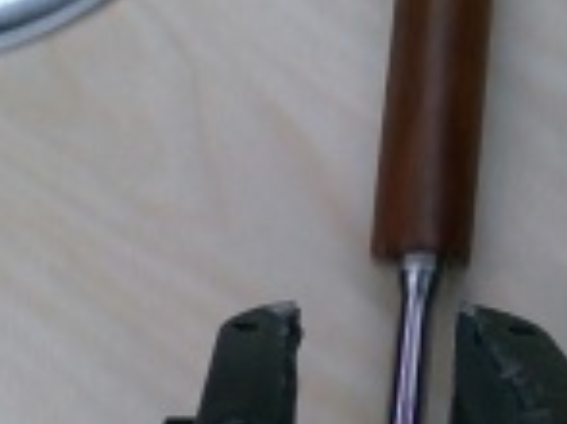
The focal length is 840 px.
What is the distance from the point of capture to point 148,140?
0.171 metres

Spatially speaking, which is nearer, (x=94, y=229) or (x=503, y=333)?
(x=503, y=333)

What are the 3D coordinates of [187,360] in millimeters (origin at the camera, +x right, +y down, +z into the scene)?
(-18, 28, 157)

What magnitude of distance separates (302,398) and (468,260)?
39 mm

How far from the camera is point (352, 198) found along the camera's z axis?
0.161 meters

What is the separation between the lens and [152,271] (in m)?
0.164

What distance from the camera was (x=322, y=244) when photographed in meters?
0.159

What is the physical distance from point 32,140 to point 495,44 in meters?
0.094

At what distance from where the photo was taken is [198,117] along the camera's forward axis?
0.560 ft

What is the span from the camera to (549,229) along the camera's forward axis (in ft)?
0.500

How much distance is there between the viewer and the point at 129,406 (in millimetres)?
157

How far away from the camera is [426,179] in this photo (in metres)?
0.147

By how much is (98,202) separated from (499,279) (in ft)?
0.261

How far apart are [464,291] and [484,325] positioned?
62mm

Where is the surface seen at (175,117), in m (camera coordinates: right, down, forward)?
(-0.022, -0.018, 0.172)

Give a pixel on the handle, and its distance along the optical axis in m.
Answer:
(441, 44), 0.153 m

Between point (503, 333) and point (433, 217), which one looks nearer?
point (503, 333)
